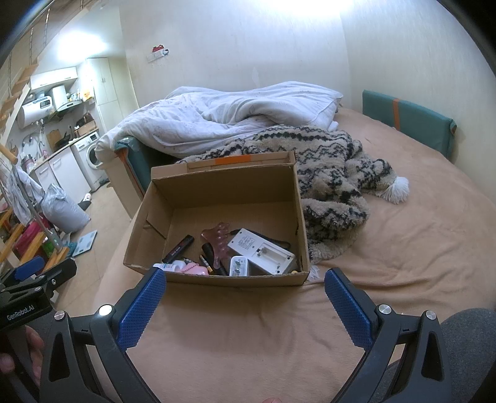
Prompt: Which has the lower depth value, the tan blanket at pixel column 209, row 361 or the white charger at pixel column 264, row 254?
a) the white charger
b) the tan blanket
Response: b) the tan blanket

Prompt: Estimate the real-world distance between the tan blanket at pixel column 209, row 361 and the cardboard box at pixel column 250, row 192.
a) 30.7 cm
b) 44.6 cm
c) 21.1 cm
d) 14.5 cm
Response: a) 30.7 cm

Prompt: Would you mind estimating how wide the white charger at pixel column 264, row 254 is?
a) 8.6 cm
b) 16.5 cm
c) 2.3 cm
d) 4.5 cm
Response: d) 4.5 cm

Prompt: Give the depth of the black-and-cream patterned throw relative to the camera.
a) 88.3 cm
b) 8.4 cm
c) 18.5 cm
d) 40.4 cm
Response: d) 40.4 cm

